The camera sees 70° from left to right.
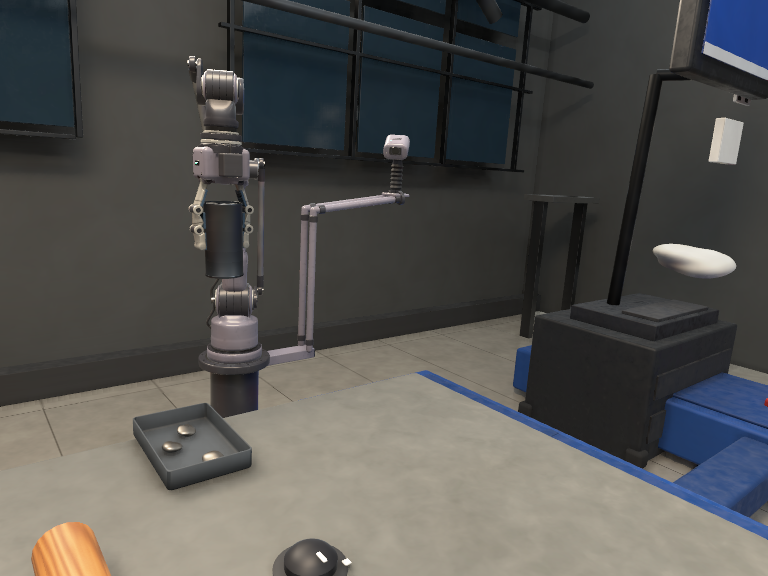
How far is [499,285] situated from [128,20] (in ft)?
13.308

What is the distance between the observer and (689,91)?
4.564 m

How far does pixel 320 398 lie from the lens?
1227 millimetres

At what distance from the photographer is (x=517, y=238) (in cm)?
583.9

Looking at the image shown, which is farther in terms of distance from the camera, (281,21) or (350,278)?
(350,278)

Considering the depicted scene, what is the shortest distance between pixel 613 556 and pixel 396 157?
1048mm

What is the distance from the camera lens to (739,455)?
7.623 ft

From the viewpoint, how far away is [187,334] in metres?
3.804

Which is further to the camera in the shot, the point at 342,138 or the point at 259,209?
the point at 342,138

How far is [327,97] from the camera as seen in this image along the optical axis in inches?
150.49

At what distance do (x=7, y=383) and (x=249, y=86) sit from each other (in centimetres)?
220.3

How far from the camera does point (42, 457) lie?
2509 mm

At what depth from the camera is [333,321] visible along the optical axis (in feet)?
14.352

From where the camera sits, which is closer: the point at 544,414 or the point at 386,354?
the point at 544,414

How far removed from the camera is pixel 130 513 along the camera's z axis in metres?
0.792

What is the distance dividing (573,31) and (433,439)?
5387 mm

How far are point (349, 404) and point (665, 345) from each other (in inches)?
81.08

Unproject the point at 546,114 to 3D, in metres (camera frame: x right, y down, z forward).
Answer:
(1.669, -1.782, 5.649)

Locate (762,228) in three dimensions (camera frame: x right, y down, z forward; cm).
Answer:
(291.6, -45.8, 423.6)

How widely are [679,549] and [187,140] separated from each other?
3501mm

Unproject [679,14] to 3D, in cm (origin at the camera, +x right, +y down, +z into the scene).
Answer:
(131.2, -121.5, 244.2)

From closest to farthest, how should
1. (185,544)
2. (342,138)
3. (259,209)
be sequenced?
(185,544) < (259,209) < (342,138)

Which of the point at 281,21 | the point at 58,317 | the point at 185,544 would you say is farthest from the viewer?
the point at 281,21
